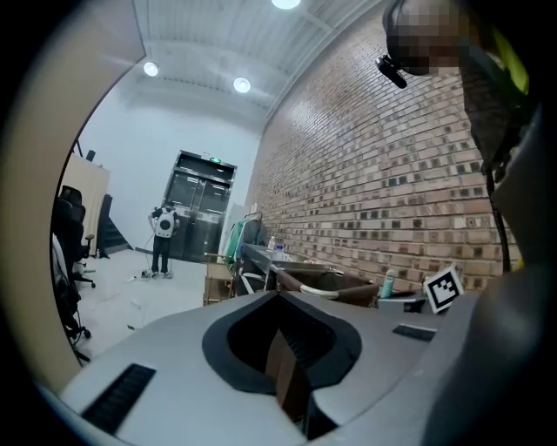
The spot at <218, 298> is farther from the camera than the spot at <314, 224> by twenty-four centimetres.
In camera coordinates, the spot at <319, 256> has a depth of one hundred one centimetres.
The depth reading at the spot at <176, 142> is three hundred twenty centimetres.
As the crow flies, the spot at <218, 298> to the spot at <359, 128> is two hundred twenty-six centimetres.
